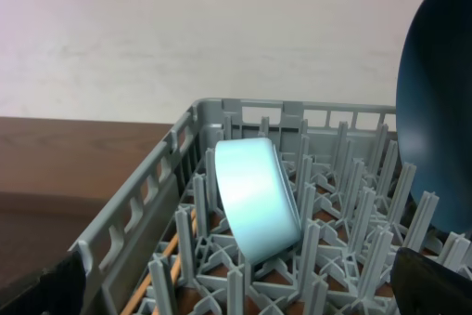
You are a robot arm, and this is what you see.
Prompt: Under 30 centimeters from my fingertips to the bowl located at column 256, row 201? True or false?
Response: True.

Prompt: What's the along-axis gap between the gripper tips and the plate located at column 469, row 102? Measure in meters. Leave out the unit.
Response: 0.207

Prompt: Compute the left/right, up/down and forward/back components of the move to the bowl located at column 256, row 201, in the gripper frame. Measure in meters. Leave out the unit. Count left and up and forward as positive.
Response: (-0.012, -0.049, 0.127)

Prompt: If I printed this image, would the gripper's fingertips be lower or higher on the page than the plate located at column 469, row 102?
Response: Lower.

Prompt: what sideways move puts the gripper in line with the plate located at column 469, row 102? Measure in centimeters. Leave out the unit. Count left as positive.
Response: -21.3

